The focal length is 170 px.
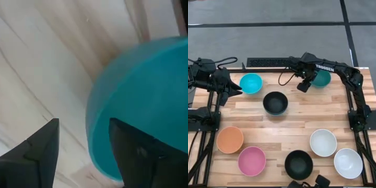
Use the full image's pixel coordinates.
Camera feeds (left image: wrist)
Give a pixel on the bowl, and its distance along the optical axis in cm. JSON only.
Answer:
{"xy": [166, 89], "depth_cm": 21.2}

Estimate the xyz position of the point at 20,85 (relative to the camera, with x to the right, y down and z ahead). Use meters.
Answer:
(-0.077, -0.009, 0.168)

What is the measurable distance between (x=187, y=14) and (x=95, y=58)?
0.339ft

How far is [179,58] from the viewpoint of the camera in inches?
7.28

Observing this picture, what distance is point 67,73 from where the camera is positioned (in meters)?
0.179

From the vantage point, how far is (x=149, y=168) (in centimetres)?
6.8

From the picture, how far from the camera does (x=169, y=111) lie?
0.713 feet

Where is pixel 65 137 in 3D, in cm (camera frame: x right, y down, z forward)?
(-3.8, 5.8, 22.2)

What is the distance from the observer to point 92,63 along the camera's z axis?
18.4cm

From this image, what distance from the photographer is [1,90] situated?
0.535 ft

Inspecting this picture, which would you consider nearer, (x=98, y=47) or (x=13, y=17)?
(x=13, y=17)

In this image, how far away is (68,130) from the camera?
218 millimetres

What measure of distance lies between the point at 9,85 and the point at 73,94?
0.071m

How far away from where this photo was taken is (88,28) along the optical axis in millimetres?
165

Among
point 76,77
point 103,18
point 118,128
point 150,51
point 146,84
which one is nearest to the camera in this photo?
point 118,128

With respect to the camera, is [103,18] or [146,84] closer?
[103,18]

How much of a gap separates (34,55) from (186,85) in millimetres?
166
